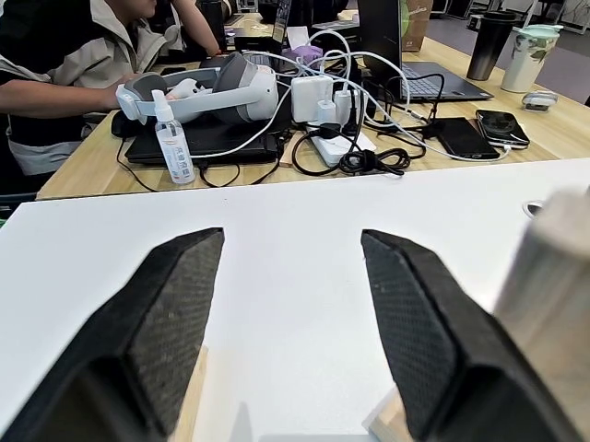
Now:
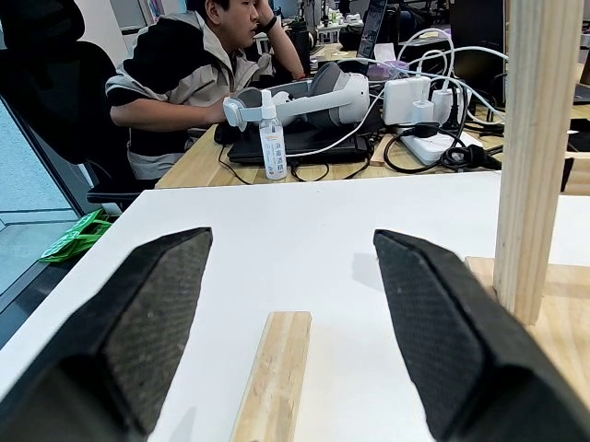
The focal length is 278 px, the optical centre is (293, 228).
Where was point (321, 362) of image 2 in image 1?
[217, 388]
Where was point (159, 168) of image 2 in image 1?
[50, 159]
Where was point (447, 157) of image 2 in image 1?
[345, 161]
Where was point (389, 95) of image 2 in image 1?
[296, 93]
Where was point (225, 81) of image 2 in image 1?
[124, 57]
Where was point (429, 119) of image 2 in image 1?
[332, 120]
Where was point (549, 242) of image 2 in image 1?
hidden
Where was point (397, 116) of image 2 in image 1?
[305, 114]
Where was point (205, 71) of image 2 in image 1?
[97, 45]
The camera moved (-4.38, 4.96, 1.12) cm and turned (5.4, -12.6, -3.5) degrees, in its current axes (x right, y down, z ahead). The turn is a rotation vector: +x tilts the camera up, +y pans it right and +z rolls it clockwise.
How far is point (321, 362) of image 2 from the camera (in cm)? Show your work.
Match in image 1: (217, 388)
Lens distortion: small
Corrected for the turn = (217, 388) rotated by (-5.4, 12.6, 3.5) degrees = (267, 414)
Disparity in x = 267 − 321 = -54 px
Pixels from centre = 267 − 293 = -26 px
Depth = (focal length × move right − pixels from centre × move ahead) ÷ disparity = (278 × (-4.38) − (-26) × 1.12) ÷ (-54) = (-1217.64 − (-29.12)) ÷ (-54) = -1188.52 ÷ (-54) = 22.0 cm
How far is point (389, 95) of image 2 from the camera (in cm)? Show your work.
Match in image 1: (296, 93)
Lens distortion: small
Corrected for the turn = (296, 93) rotated by (-5.4, 12.6, 3.5) degrees = (364, 123)
Disparity in y = 123 − 95 = 28 px
Pixels from centre = 123 − 228 = -105 px
Depth = (focal length × move down − pixels from centre × move ahead) ÷ disparity = (278 × 4.96 − (-105) × 1.12) ÷ 28 = (1378.88 − (-117.6)) ÷ 28 = 1496.48 ÷ 28 = 53.4 cm
